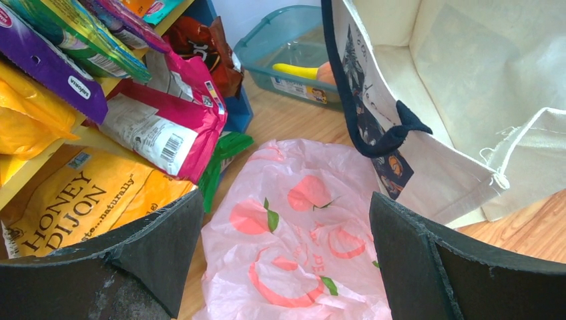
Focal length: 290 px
Q1. Depth reading at the thin pink plastic bag at (294, 280)? Use m.
A1. approximately 0.272 m

Q2. Depth reading at the spot at pixel (251, 115)? Use m.
A2. approximately 0.613 m

Q3. Depth reading at the spot at pixel (273, 302)? Use m.
A3. approximately 0.270 m

Q4. Depth reading at the spot at pixel (217, 257)? Use m.
A4. approximately 0.319 m

Q5. Depth reading at the spot at pixel (540, 238)? Use m.
A5. approximately 0.380 m

Q6. Depth reading at the spot at pixel (322, 97)? Use m.
A6. approximately 0.562 m

Q7. Distance of the spot at pixel (304, 55) from the lens? Use m.
A7. approximately 0.715 m

Q8. distance from the spot at pixel (217, 257) to the spot at pixel (251, 115)? Use m.
A8. approximately 0.358 m

